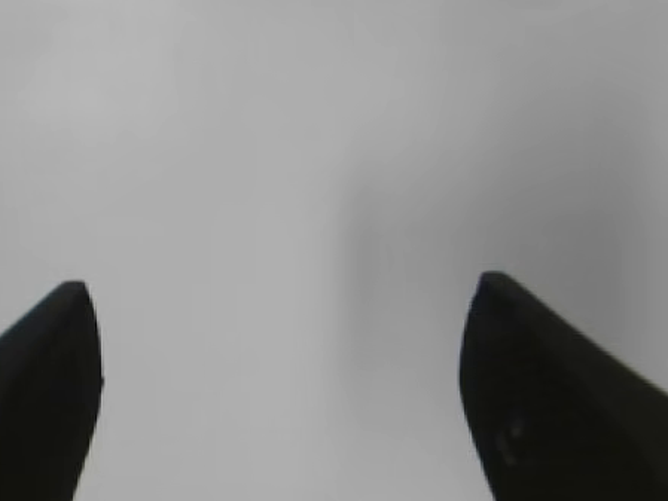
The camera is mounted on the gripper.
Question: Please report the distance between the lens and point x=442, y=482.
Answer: Looks like 0.323 m.

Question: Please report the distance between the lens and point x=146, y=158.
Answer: Looks like 0.297 m.

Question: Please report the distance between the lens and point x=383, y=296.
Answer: Looks like 0.310 m.

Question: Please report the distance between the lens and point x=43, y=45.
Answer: Looks like 0.288 m.

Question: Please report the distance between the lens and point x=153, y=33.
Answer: Looks like 0.290 m.

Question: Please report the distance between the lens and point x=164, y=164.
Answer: Looks like 0.298 m.

